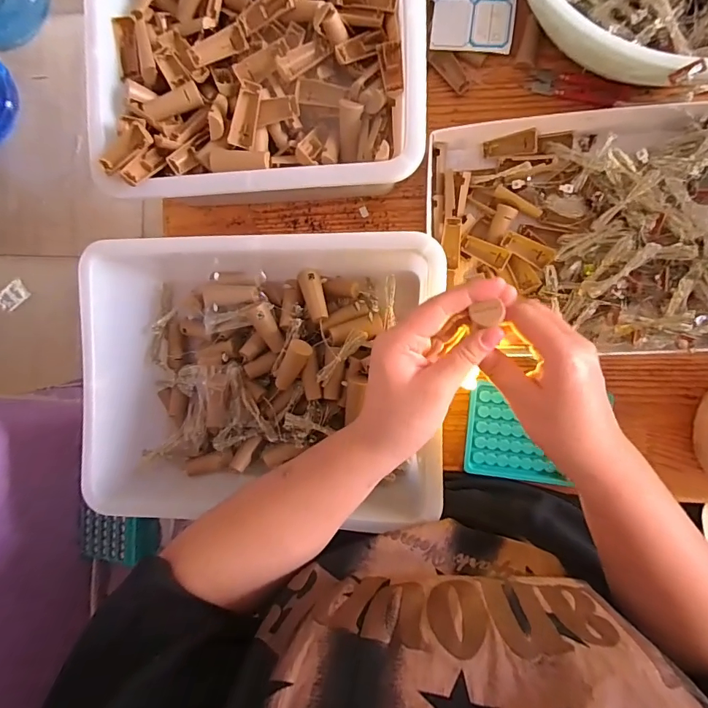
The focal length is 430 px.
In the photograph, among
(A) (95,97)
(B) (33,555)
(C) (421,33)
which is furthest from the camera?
(B) (33,555)

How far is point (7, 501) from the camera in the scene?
18.97 inches

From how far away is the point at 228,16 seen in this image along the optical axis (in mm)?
398

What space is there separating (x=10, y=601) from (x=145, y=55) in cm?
61.7

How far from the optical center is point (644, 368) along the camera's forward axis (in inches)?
16.76

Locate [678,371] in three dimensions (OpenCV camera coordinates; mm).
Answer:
(320, 18, 424)

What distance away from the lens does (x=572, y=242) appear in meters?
0.408

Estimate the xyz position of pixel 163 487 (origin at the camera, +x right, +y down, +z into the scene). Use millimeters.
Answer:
(-198, 139, 449)

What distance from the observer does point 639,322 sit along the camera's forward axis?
38.4 centimetres

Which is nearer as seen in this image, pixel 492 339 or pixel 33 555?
pixel 492 339

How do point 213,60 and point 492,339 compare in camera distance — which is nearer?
point 492,339

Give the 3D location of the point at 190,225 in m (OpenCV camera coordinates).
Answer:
(-0.186, -0.147, 0.489)

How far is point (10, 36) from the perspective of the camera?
112.8 centimetres

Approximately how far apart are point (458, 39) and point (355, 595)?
50.8cm

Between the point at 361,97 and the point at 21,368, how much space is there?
129.7 cm

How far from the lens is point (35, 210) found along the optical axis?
1.183 meters

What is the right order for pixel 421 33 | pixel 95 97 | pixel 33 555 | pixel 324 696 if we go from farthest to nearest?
pixel 33 555 → pixel 95 97 → pixel 421 33 → pixel 324 696

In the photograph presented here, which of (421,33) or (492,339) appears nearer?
(492,339)

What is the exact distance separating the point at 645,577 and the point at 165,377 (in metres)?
0.462

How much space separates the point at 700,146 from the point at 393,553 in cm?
43.6

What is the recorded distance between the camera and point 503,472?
433 millimetres

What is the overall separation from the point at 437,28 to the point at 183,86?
259 mm

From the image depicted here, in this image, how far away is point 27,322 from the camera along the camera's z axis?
1.200 m
